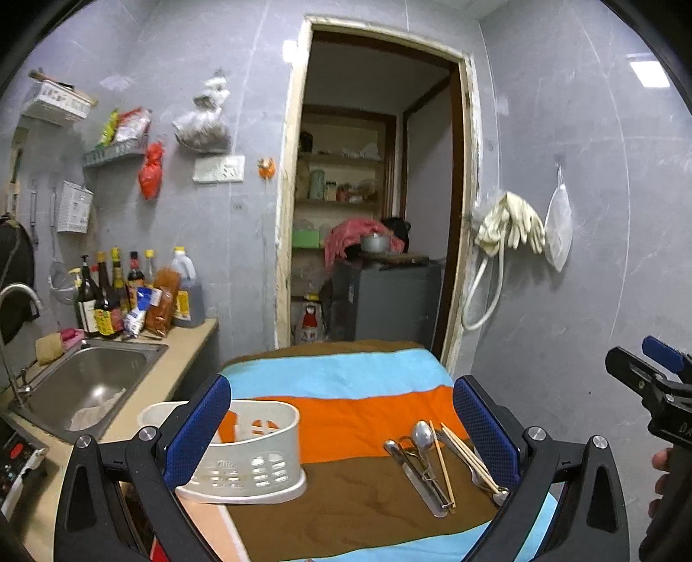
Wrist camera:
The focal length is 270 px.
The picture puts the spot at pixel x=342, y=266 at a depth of 1560 mm.
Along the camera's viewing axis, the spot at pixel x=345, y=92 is 1693 mm out.
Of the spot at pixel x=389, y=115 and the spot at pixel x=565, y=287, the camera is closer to the spot at pixel x=565, y=287.
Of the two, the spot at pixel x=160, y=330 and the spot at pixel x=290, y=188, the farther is the spot at pixel x=290, y=188.
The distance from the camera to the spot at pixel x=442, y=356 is 1135 mm.
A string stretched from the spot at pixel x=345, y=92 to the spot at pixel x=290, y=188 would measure 1623 mm.
